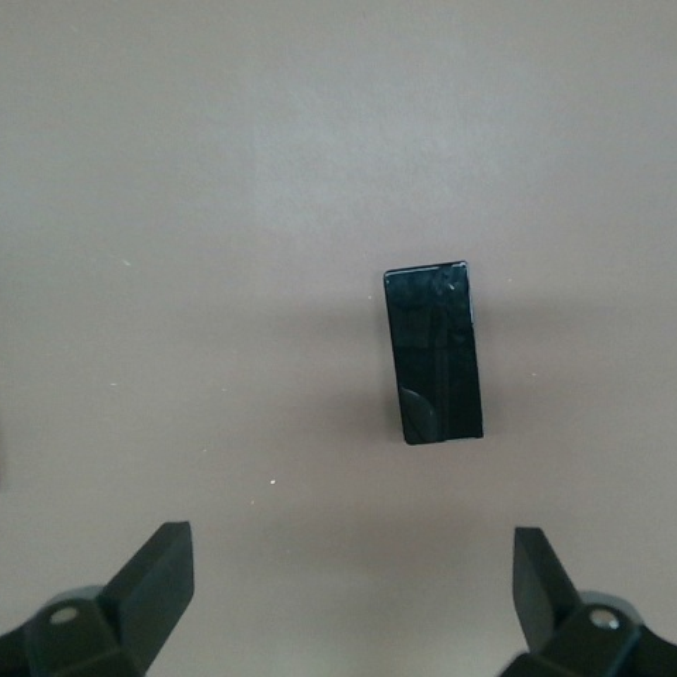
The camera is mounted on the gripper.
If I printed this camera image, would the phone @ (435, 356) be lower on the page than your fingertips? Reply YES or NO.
NO
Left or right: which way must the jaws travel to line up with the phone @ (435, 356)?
Right
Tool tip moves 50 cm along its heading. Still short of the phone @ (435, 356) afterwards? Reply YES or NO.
NO
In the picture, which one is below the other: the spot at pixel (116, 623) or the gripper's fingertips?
The spot at pixel (116, 623)
